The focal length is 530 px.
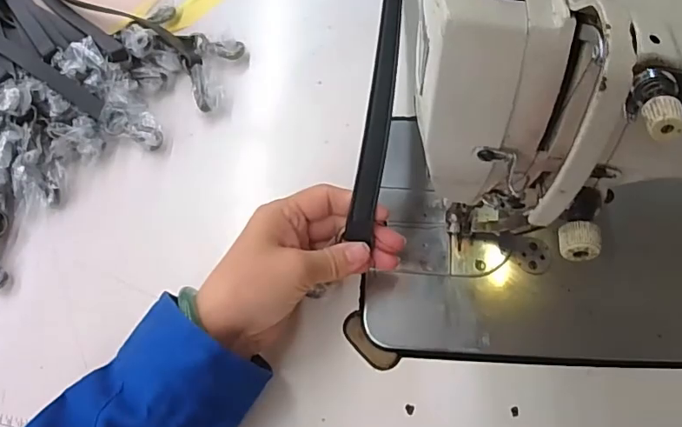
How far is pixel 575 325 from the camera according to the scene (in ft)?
1.076

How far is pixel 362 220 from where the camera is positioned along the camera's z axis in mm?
316

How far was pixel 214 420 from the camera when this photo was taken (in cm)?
26.8

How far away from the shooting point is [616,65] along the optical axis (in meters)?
0.127

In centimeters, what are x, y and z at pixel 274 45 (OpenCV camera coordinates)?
(-5.6, -14.8, 45.1)

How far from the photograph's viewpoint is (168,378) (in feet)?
0.859

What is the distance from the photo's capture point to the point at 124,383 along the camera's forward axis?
267mm

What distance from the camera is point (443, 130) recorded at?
0.205m

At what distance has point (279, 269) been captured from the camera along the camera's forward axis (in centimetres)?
28.6

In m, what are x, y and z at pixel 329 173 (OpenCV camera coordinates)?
(-0.009, -0.029, 0.393)

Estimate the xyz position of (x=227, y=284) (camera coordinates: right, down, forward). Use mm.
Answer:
(-61, 38, 281)

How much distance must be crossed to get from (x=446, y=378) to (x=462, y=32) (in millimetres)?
225

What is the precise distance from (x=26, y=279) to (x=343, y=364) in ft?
0.835

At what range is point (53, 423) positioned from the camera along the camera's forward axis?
25.3 centimetres
